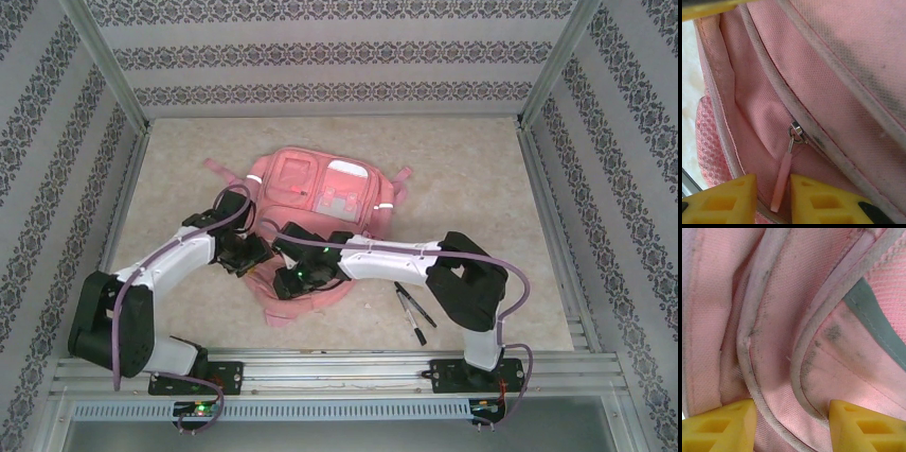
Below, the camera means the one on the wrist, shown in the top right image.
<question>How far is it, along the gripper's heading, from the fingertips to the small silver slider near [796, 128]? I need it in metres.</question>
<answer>Around 0.01 metres.</answer>
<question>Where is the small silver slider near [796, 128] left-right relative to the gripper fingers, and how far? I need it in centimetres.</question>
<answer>1 centimetre to the right.</answer>
